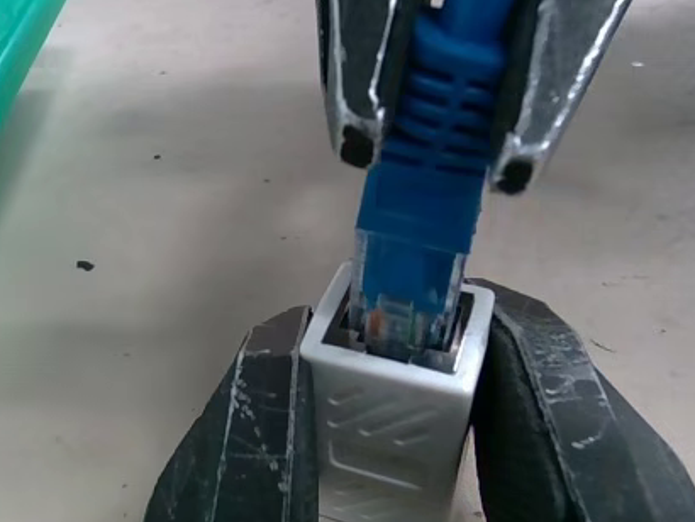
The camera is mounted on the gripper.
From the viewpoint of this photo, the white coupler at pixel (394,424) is 0.078 m away.
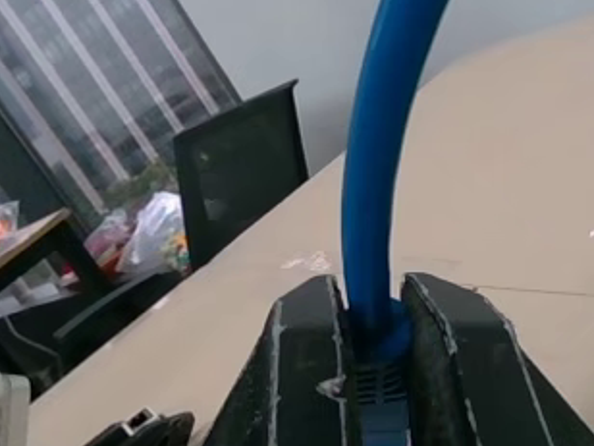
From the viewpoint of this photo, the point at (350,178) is 0.078 m away.
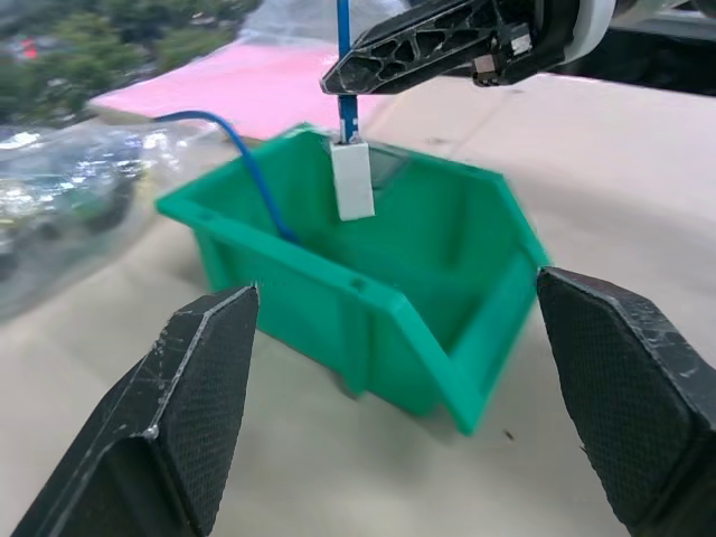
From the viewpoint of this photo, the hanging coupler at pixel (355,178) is 0.211 m away.
